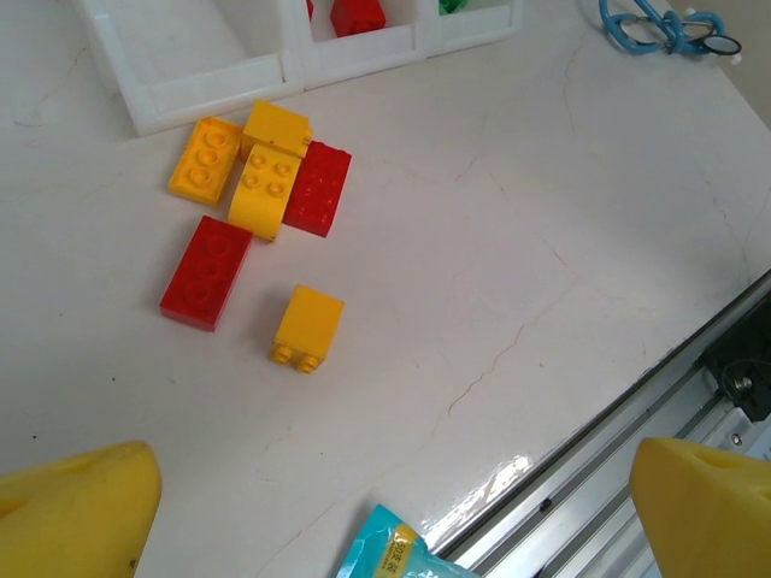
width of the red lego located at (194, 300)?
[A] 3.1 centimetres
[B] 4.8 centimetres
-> A
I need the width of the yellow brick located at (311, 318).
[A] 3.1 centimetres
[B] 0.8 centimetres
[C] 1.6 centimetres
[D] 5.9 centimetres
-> A
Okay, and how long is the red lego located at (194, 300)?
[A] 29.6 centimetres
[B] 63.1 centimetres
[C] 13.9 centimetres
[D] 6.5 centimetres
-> D
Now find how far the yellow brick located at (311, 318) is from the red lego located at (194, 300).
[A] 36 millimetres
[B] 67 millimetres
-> B
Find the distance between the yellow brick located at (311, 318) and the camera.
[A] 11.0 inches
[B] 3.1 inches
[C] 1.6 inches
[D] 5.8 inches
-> A
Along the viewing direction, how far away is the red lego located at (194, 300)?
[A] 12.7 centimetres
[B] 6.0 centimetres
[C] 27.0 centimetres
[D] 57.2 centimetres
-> C
